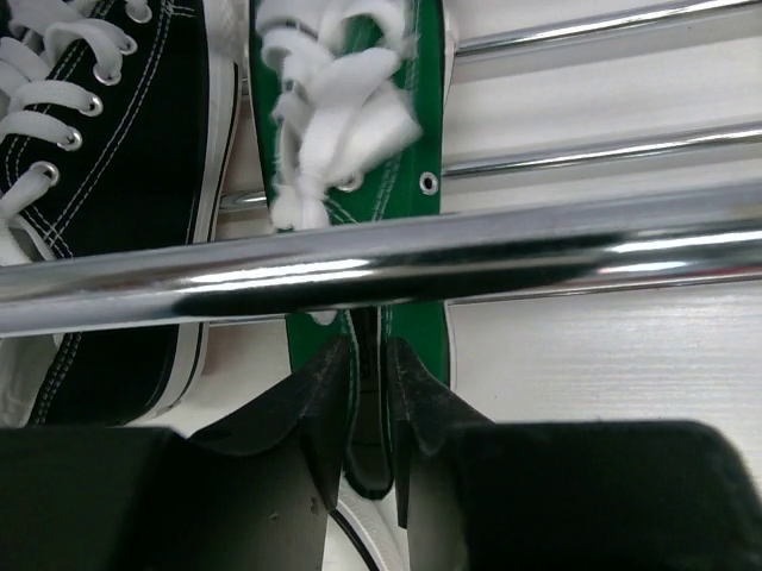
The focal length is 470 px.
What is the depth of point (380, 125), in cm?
15.8
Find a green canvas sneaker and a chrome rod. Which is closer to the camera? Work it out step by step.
Green canvas sneaker: at (358, 119), depth ~ 15.8 cm
Chrome rod: at (536, 244), depth ~ 10.0 cm
Comparison: 10.0 < 15.8
Closer: chrome rod
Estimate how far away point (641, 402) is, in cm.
22.1
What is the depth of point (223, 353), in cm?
25.9
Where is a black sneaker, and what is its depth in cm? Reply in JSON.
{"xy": [120, 179], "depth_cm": 19.4}
